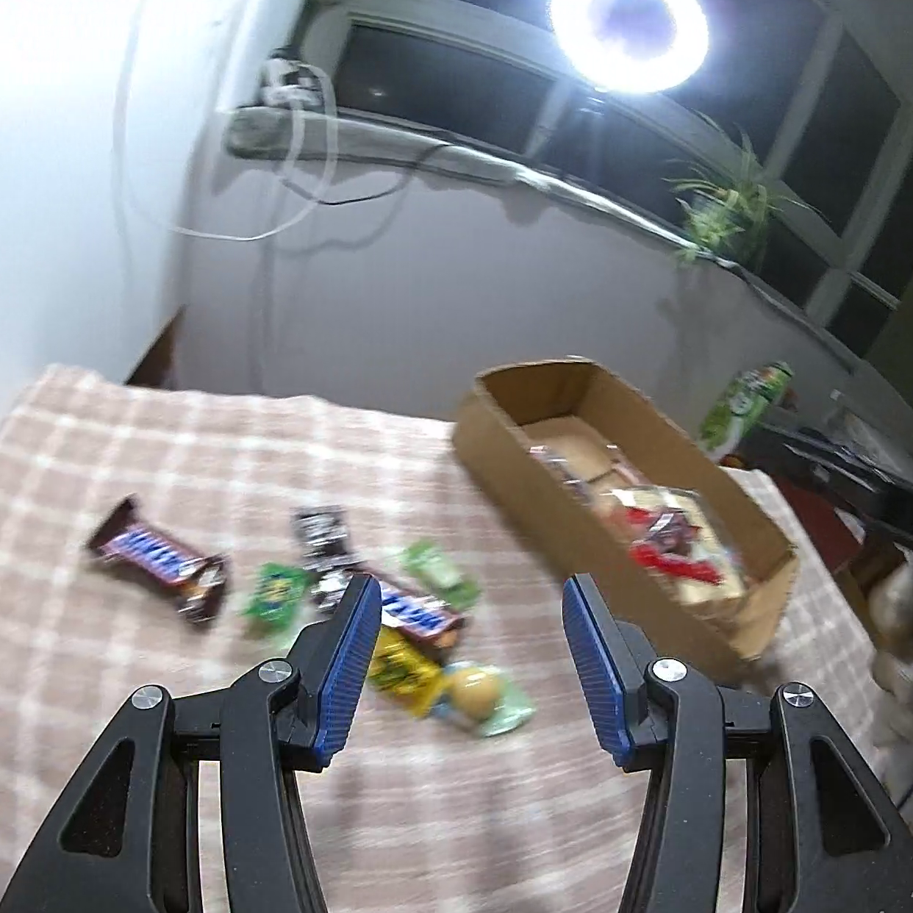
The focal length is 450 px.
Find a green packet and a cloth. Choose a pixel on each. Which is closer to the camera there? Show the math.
Green packet: at (425, 561), depth ~ 25.3 cm
Cloth: at (429, 822), depth ~ 15.0 cm
Comparison: 15.0 < 25.3
Answer: cloth
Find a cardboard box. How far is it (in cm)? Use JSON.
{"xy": [576, 408], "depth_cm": 42.6}
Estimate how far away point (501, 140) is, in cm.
112.9
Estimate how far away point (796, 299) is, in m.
1.62
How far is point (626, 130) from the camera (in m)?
1.09
